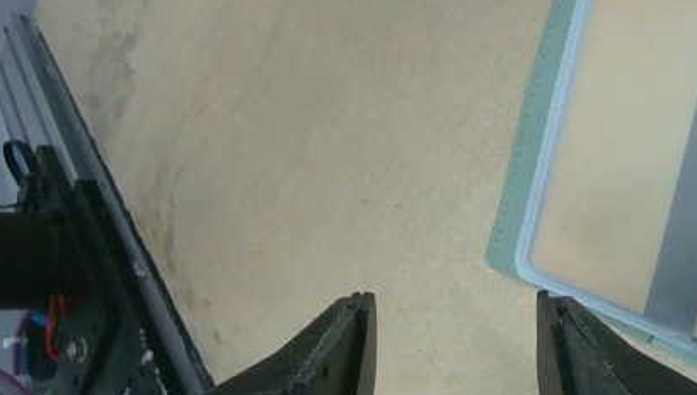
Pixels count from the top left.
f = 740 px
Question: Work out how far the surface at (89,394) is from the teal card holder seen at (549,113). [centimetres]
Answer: About 36.6 cm

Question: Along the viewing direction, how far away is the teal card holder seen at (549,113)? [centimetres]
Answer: About 19.9 cm

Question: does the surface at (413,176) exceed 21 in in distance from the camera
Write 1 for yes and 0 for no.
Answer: 0

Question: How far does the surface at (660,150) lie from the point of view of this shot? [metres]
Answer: About 0.169 m

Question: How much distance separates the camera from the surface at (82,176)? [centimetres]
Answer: About 52.8 cm

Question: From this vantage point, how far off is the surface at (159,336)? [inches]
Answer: About 16.6 in

